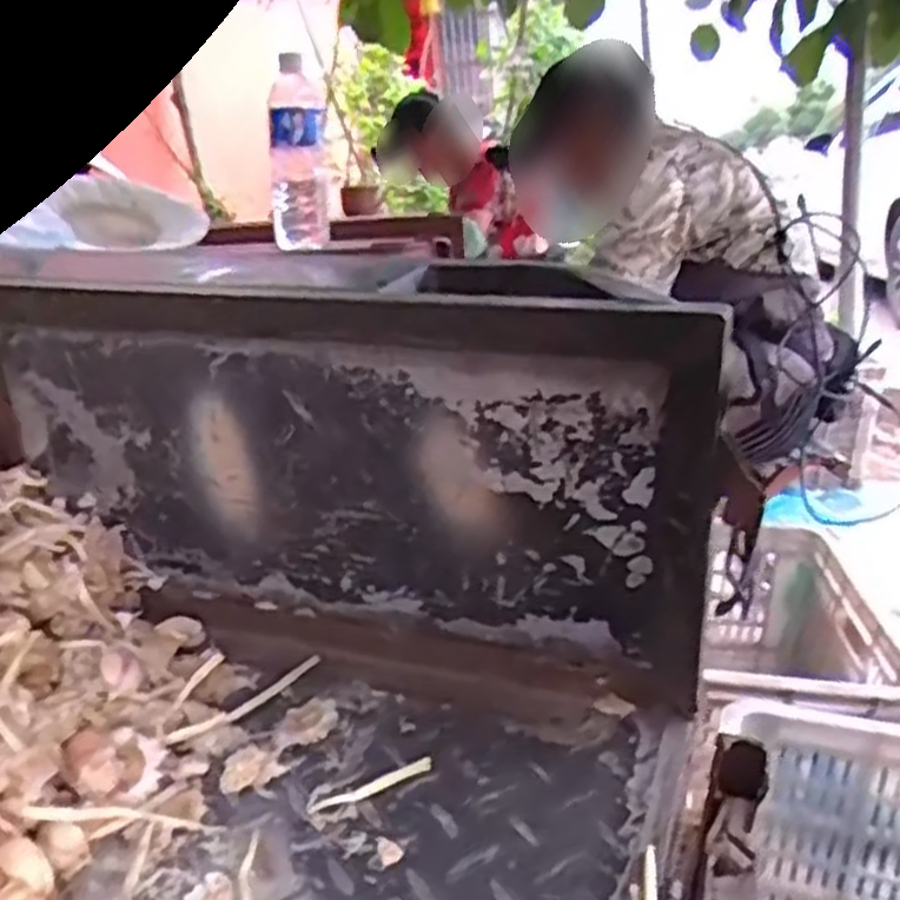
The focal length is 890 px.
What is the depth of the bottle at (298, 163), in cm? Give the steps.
Opposite edges: (293, 51), (299, 251)
Actual span ≈ 23.2 cm
Apparent span = √((299 − 293)² + (251 − 51)²) = 200 px
Distance from the camera = focal length × actual span / apparent span = 890 × 23.2 / 200 = 103.2 cm
